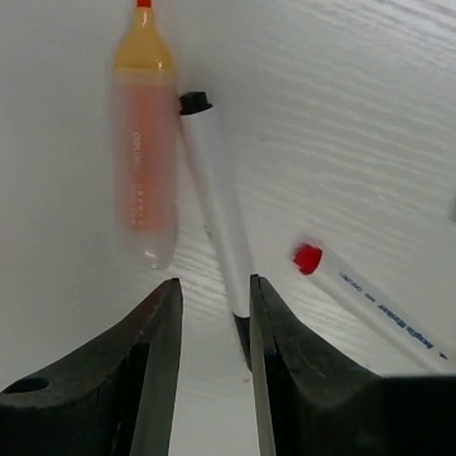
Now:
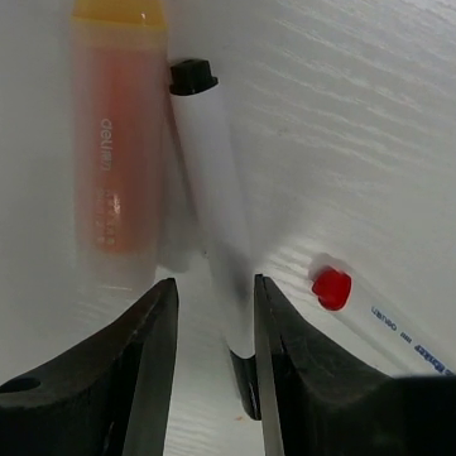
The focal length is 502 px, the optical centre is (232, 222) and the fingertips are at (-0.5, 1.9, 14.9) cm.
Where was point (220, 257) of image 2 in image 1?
[219, 237]
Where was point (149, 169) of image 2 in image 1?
[167, 168]
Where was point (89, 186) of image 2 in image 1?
[124, 181]
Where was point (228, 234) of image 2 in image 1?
[224, 219]
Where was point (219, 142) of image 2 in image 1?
[214, 147]
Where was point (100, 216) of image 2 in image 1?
[133, 204]
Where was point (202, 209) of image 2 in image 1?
[205, 195]
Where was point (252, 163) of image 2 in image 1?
[240, 164]
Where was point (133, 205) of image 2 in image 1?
[156, 195]
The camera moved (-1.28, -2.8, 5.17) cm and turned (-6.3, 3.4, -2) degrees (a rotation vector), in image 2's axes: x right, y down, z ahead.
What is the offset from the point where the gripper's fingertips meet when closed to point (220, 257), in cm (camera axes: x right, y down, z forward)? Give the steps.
In image 1: (219, 237)
Lens distortion: small
With the camera's turn undone = (219, 237) rotated by (6.3, -3.4, 2) degrees = (189, 181)
Disparity in y = 181 - 257 = -76 px
Pixels from centre = 181 - 222 = -41 px
Depth = (focal length × move down - pixels from centre × move ahead) / disparity = (502 × (-2.8) - (-41) × 5.17) / (-76) = (-1405.6 - (-211.97)) / (-76) = -1193.63 / (-76) = 15.7 cm
Right of the camera = (x - centre x) × depth / focal length = (220 - 232) × 15.7 / 502 = -0.4 cm
Down from the camera = (y - centre y) × depth / focal length = (257 - 222) × 15.7 / 502 = 1.1 cm
From the fingertips = (right, down, depth) - fingertips = (-0.4, 1.1, 15.7) - (-0.5, 1.9, 14.9) = (0.1, -0.8, 0.8) cm
Is that point where the fingertips would close? maybe
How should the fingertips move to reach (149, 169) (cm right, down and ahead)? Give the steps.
In image 1: (167, 168)
Lens distortion: small
With the camera's turn undone = (167, 168) rotated by (6.3, -3.4, 2) degrees = (138, 108)
Disparity in y = 108 - 169 = -61 px
Pixels from centre = 108 - 222 = -114 px
Depth = (focal length × move down - pixels from centre × move ahead) / disparity = (502 × (-2.8) - (-114) × 5.17) / (-61) = (-1405.6 - (-589.38)) / (-61) = -816.22 / (-61) = 13.4 cm
Right of the camera = (x - centre x) × depth / focal length = (149 - 232) × 13.4 / 502 = -2.2 cm
Down from the camera = (y - centre y) × depth / focal length = (169 - 222) × 13.4 / 502 = -1.4 cm
From the fingertips = (right, down, depth) - fingertips = (-2.2, -1.4, 13.4) - (-0.5, 1.9, 14.9) = (-1.7, -3.3, -1.5) cm
Is that point where the fingertips would close? no
